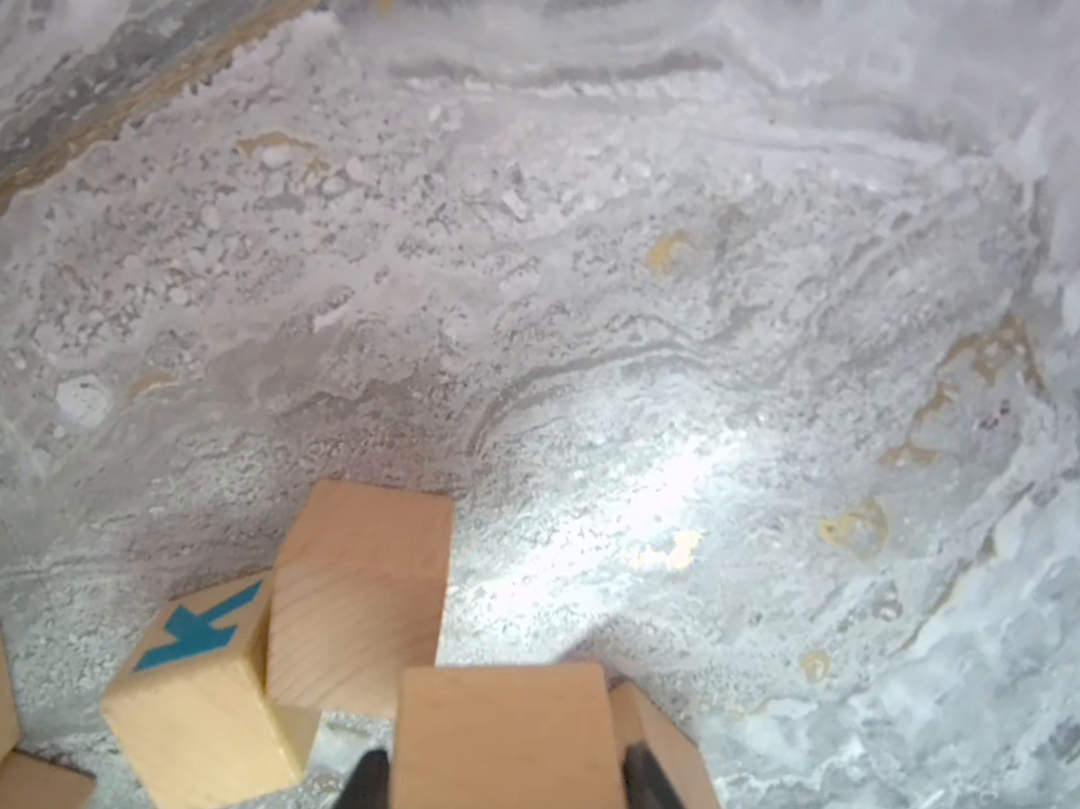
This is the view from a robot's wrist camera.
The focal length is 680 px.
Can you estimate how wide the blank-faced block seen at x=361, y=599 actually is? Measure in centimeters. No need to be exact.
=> 3
